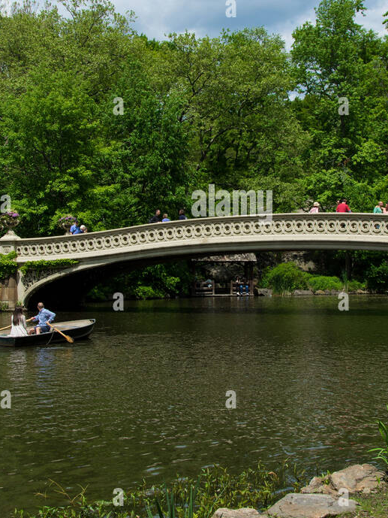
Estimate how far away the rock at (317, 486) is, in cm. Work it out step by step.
Endpoints: (300, 490), (338, 494)
True span ~ 39.4 cm
Span in the image = sqrt((338 - 300)**2 + (494 - 490)**2) = 38 px
Focal length ~ 700 px
Depth = focal length * true span / span in the image = 700 * 39.4 / 38 = 725.8 cm
